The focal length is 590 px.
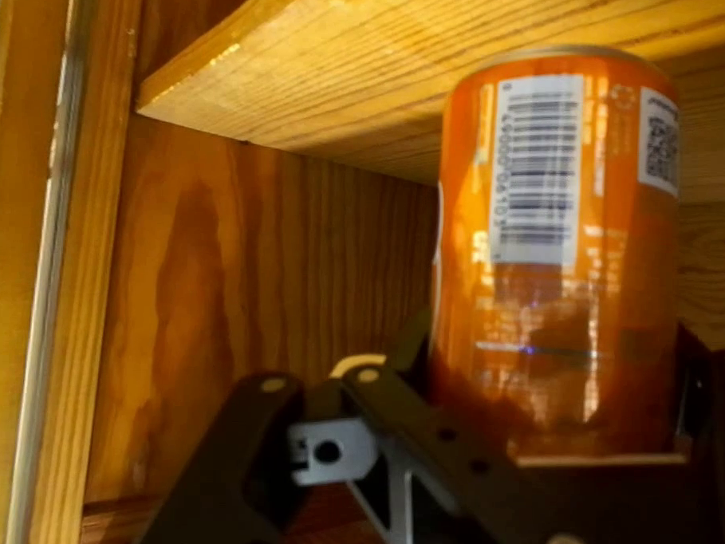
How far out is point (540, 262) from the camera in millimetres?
117

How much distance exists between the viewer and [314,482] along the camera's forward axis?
0.119m

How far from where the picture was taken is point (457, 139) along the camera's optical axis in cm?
13.3

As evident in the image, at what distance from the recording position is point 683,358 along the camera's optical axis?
0.435 ft

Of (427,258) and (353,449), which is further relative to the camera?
(427,258)

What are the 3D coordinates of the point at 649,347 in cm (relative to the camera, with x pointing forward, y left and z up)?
(11.8, -6.0, -1.6)

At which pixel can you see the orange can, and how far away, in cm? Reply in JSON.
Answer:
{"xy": [557, 225], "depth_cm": 11.6}

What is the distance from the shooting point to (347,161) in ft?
1.624

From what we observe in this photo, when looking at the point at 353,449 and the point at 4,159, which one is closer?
the point at 353,449

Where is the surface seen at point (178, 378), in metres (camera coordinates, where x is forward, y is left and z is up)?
(0.435, 0.131, -0.076)

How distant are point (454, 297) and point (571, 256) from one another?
0.088 ft

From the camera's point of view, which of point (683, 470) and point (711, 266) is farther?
point (711, 266)

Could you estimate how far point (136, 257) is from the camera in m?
0.413

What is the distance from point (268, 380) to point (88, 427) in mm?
323

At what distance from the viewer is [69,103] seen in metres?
0.370

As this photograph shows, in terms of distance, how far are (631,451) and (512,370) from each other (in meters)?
0.029

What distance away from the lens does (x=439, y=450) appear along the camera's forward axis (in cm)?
9.0
